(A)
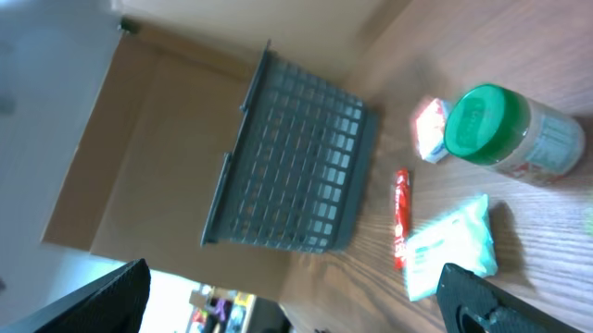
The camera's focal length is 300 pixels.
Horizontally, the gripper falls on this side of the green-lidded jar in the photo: left
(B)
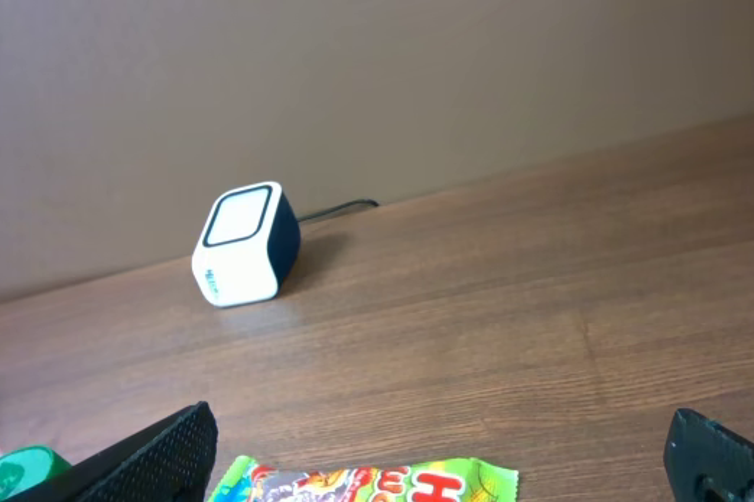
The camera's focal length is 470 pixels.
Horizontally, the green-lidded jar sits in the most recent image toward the left.
